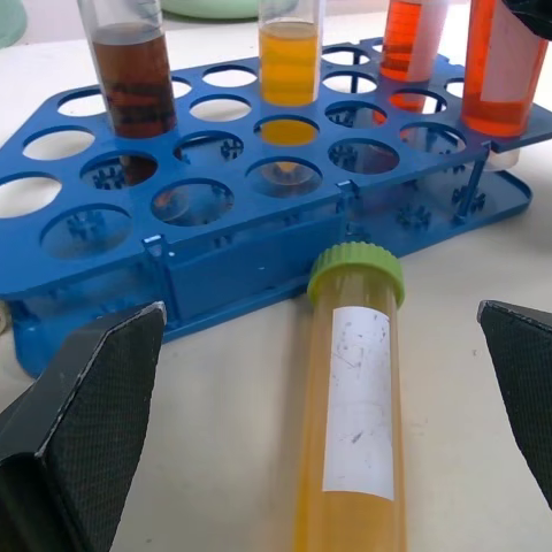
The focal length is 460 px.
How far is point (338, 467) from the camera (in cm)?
10.8
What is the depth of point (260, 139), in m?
0.19
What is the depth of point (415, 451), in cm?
13.6
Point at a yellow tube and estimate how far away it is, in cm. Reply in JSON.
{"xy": [343, 493], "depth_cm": 10.4}
